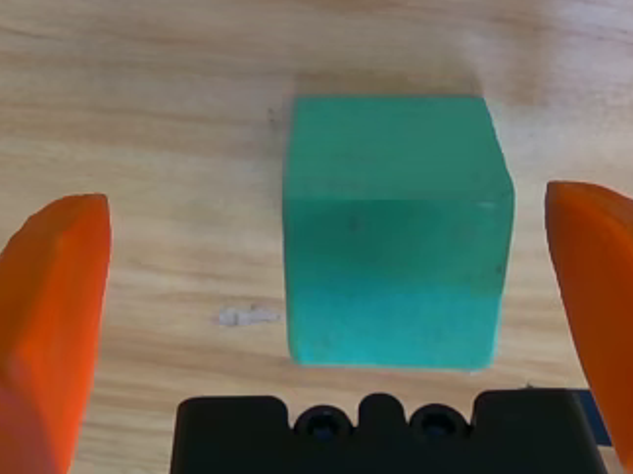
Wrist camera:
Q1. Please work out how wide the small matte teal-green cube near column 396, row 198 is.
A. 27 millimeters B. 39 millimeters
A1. B

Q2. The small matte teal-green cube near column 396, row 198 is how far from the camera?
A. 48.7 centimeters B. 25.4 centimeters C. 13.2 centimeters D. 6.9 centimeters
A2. C

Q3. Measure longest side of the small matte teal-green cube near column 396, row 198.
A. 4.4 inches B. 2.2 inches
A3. B

